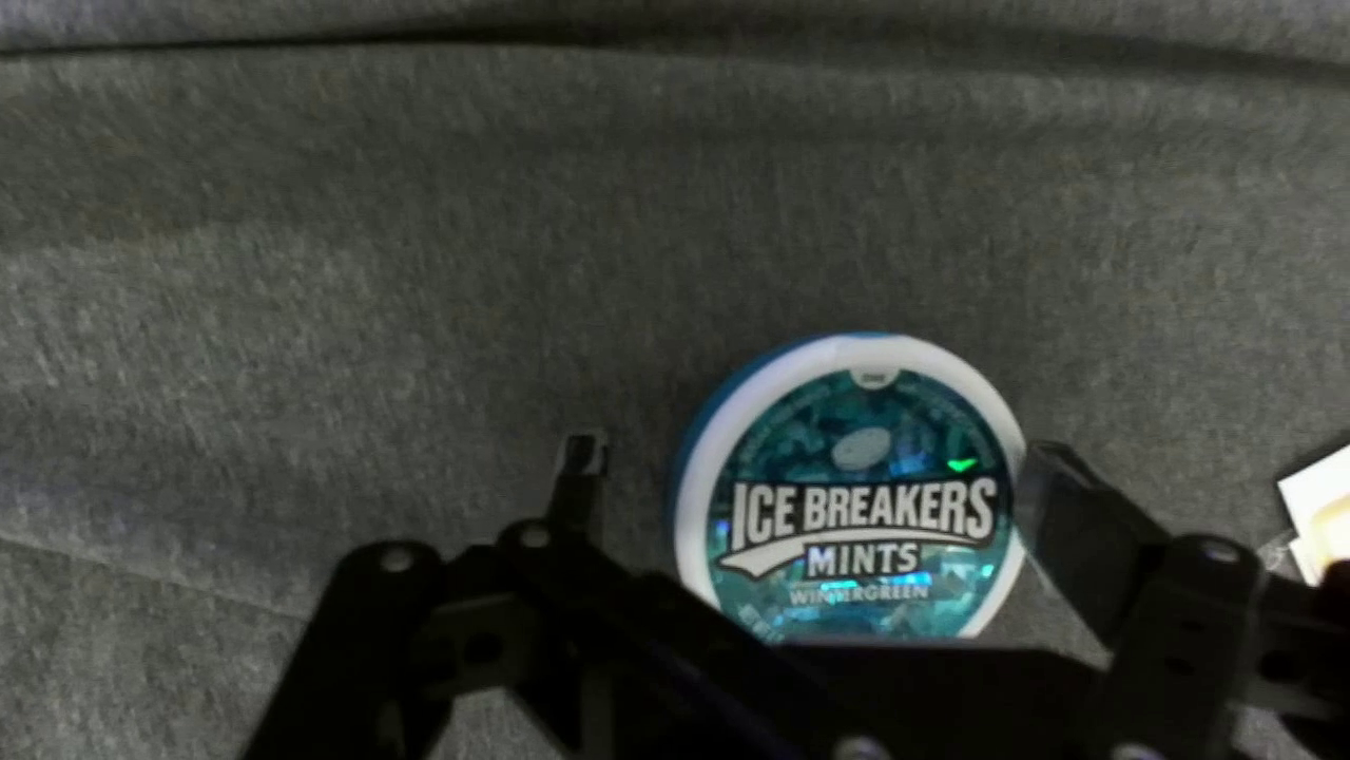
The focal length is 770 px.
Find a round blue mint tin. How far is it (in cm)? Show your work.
Location: (850, 455)
Edges: (672, 490), (1011, 484)
Span in the image = √((1011 − 672)² + (490 − 484)²) = 339 px
True span ≈ 7.4 cm
Depth = focal length × true span ÷ span in the image = 770 × 7.4 ÷ 339 = 16.8 cm
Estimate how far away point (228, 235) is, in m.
0.157
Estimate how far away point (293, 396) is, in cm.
16.4
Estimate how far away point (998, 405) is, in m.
0.164
